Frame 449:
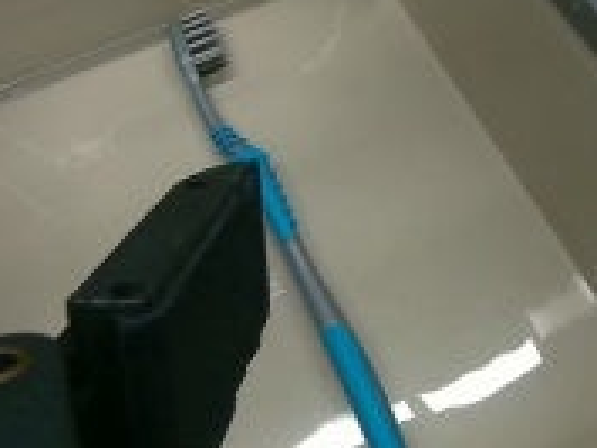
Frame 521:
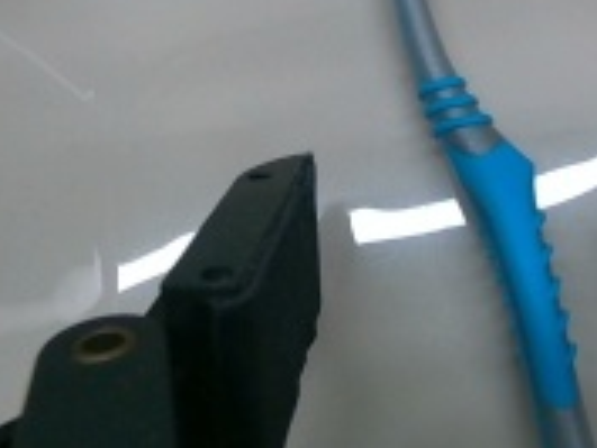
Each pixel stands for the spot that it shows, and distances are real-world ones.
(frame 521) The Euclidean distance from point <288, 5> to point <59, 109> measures 4.4 centimeters.
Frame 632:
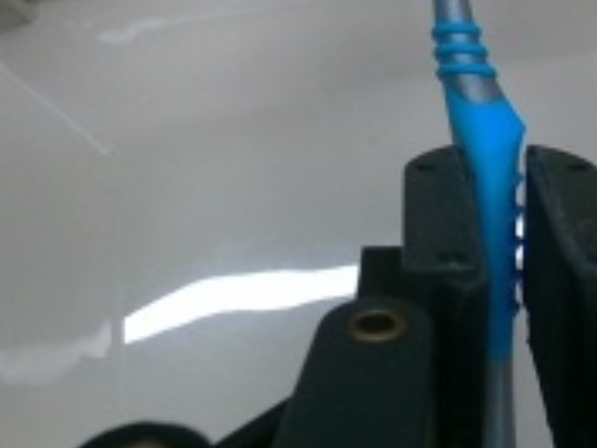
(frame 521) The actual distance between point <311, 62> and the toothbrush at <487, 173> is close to 3.9 centimeters.
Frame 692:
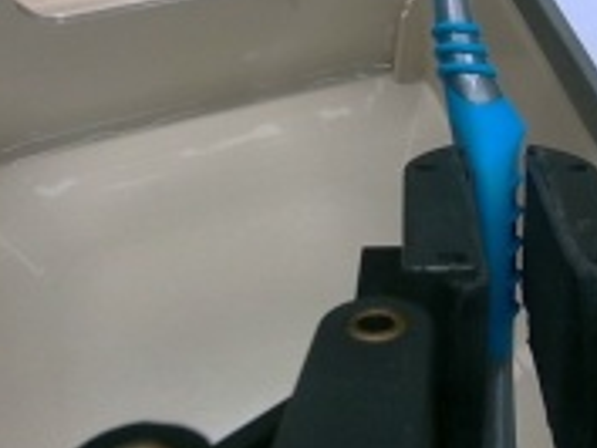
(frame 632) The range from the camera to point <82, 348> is 16.1 centimeters.
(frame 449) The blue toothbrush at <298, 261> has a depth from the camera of 23.2 centimeters.
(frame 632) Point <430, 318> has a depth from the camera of 7.1 centimeters.
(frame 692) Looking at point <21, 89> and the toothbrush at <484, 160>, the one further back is point <21, 89>.
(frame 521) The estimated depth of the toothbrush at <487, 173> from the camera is 10.5 centimeters.
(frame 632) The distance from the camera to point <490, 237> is 8.9 centimeters.
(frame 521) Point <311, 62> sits 12.7 centimeters from the camera.
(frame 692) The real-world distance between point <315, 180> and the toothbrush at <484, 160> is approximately 17.2 centimeters.
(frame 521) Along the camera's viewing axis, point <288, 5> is 13.0 centimeters out.
